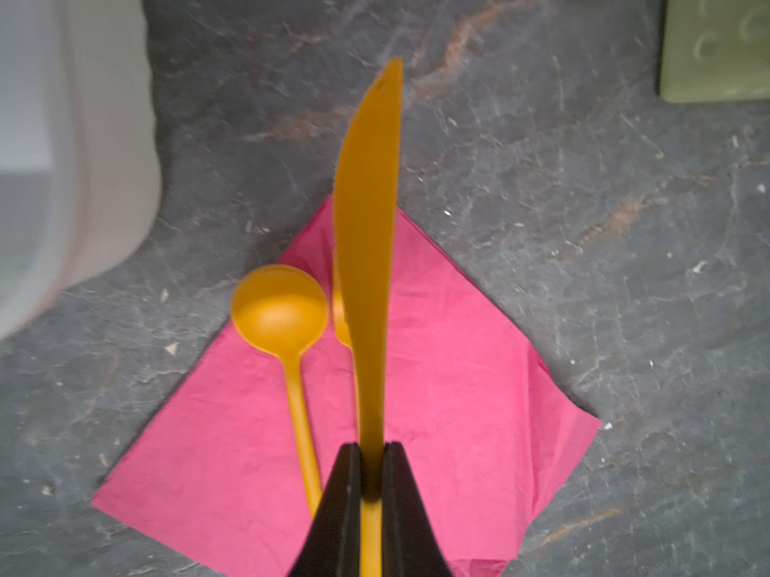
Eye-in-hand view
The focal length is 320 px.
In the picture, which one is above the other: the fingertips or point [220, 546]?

the fingertips

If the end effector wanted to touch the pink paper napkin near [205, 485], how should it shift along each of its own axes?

left by 83 mm, down by 75 mm and forward by 43 mm

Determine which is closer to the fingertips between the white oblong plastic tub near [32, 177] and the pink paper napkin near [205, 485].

pink paper napkin

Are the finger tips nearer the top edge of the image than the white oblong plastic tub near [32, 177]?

no

